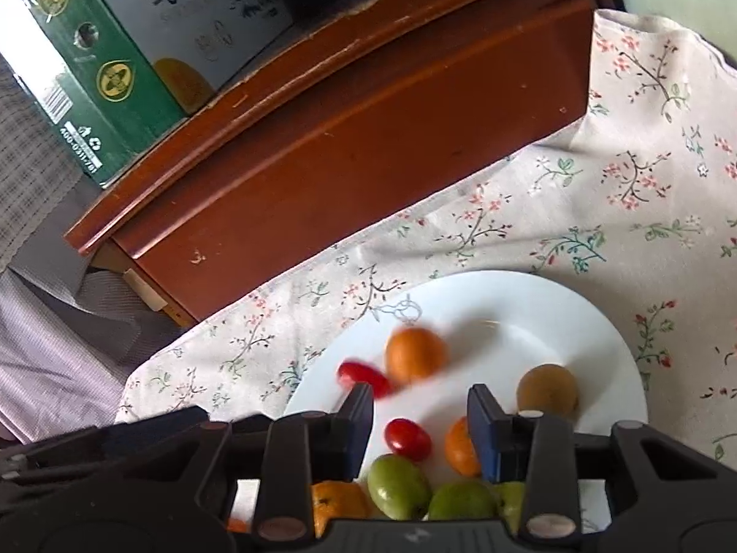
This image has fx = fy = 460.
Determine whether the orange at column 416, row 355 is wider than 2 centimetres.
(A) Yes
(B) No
(A) Yes
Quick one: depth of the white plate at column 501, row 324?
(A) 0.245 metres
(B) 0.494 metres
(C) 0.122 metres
(A) 0.245 metres
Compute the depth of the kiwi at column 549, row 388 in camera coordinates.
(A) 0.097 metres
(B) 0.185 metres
(B) 0.185 metres
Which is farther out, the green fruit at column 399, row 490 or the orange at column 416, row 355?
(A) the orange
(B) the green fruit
(A) the orange
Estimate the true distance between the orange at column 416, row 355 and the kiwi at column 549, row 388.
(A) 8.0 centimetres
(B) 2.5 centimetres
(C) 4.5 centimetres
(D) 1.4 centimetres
(A) 8.0 centimetres
